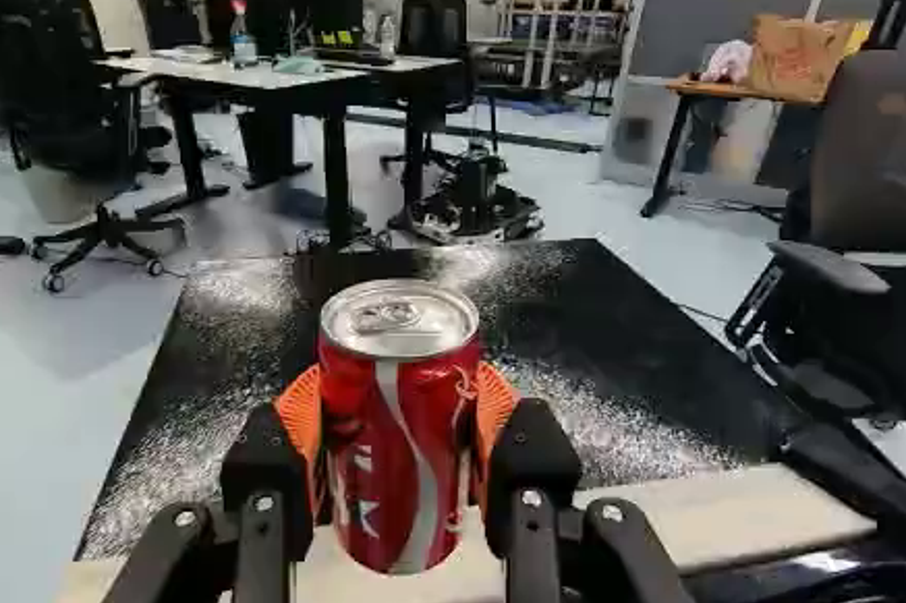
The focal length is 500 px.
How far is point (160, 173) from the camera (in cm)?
331.8
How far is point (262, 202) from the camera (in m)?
2.962
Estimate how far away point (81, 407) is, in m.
1.449
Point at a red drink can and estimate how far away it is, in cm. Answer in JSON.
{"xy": [401, 429], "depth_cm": 15.7}
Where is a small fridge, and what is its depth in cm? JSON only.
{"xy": [587, 332], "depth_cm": 42.8}
